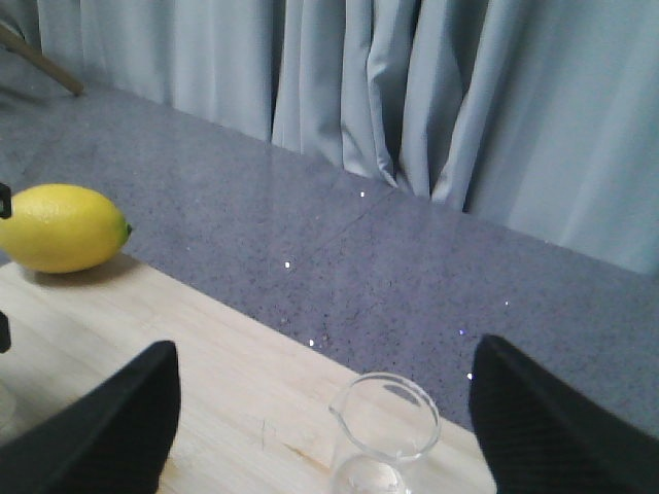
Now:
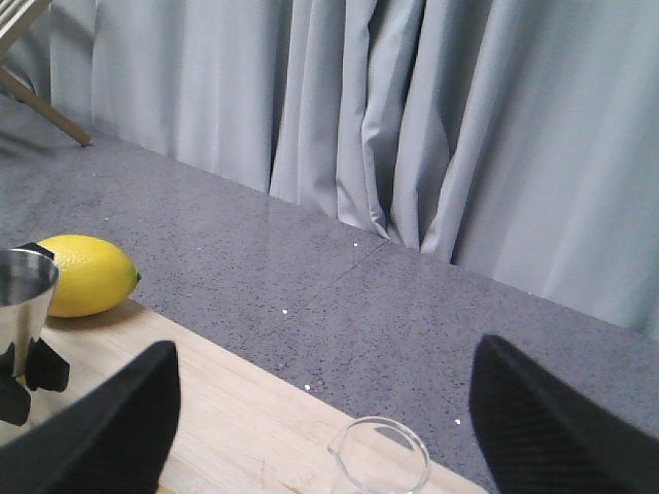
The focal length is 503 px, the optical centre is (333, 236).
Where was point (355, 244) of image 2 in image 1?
[362, 193]
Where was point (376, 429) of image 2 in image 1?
[382, 386]
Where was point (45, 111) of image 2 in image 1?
[37, 61]
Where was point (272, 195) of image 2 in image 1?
[274, 143]
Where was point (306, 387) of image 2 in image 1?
[310, 343]
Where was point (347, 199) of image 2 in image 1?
[353, 145]
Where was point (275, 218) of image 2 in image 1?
[277, 168]
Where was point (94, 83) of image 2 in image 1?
[83, 28]
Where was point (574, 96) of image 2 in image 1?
[601, 23]
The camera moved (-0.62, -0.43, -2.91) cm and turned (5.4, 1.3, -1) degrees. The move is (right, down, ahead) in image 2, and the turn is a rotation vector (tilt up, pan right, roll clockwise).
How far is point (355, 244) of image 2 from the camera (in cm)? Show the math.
Match in image 1: (362, 193)
Lens distortion: small
With the camera's turn undone = (362, 193) rotated by (-5.4, -1.3, 1) degrees = (351, 241)
Parallax in x = 351 − 355 = -4 px, too small to triangulate
Depth ≈ 64.5 cm
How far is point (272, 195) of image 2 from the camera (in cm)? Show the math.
Match in image 1: (274, 143)
Lens distortion: small
With the camera's turn undone = (274, 143) rotated by (-5.4, -1.3, 1) degrees = (264, 190)
Parallax in x = 264 − 272 = -8 px, too small to triangulate
Depth ≈ 75.2 cm
